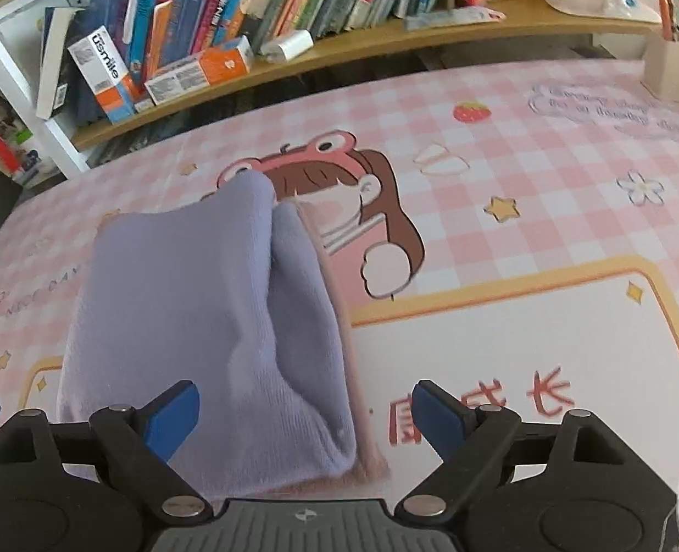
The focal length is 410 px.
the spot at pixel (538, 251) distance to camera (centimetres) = 24.3
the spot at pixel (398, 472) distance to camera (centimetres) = 18.4
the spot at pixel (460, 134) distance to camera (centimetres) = 33.8
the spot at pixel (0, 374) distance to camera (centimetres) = 30.3
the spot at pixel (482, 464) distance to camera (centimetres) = 6.6
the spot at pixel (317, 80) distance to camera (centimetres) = 64.2
